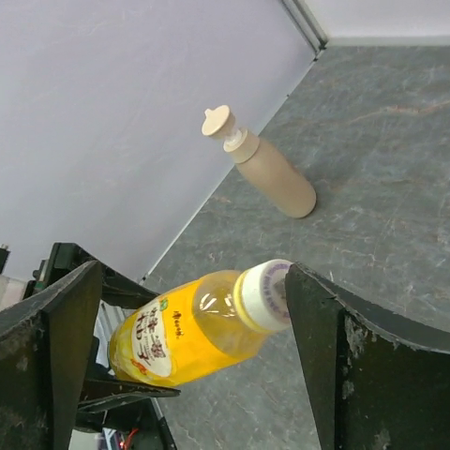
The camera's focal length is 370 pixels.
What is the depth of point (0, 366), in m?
0.072
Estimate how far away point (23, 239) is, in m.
0.734
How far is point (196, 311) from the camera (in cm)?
19.1
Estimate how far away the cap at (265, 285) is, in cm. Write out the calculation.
True span ≈ 2.8 cm
Endpoints: (265, 329), (266, 261)
Span in pixels = √((266 − 265)² + (329 − 261)²) = 68 px
Depth = focal length × true span ÷ span in pixels = 370 × 2.8 ÷ 68 = 15.2 cm
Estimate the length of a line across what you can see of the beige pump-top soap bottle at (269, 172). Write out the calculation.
True span ≈ 21.5 cm
Endpoints: (207, 109), (309, 212)
Span in pixels = √((309 − 207)² + (212 − 109)²) = 145 px
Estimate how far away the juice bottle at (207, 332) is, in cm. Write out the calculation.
True span ≈ 4.9 cm
Endpoints: (188, 283), (222, 367)
Span in pixels = √((222 − 188)² + (367 − 283)²) = 91 px
Depth = focal length × true span ÷ span in pixels = 370 × 4.9 ÷ 91 = 19.9 cm
